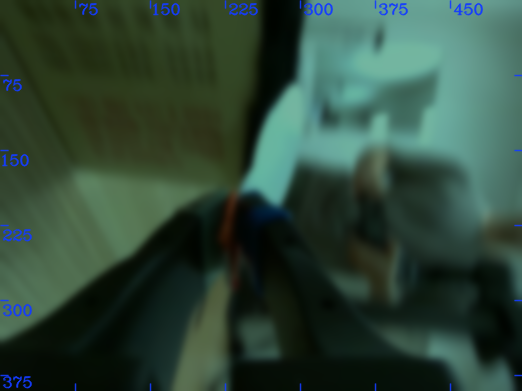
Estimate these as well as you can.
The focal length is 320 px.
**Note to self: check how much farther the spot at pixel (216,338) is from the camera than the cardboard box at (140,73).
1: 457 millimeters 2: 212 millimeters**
1

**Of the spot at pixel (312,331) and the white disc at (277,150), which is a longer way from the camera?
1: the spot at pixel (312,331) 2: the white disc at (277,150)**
2

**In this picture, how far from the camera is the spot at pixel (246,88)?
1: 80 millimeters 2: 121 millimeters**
2

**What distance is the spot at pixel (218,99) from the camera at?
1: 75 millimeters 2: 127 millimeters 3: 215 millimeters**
2

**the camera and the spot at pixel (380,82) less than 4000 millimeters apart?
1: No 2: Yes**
2

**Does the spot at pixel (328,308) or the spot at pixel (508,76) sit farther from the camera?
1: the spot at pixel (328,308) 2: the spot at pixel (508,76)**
2

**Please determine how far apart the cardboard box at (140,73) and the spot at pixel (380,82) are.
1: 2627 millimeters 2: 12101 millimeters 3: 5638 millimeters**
1

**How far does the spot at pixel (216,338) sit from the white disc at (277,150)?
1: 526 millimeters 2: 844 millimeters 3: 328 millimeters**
1

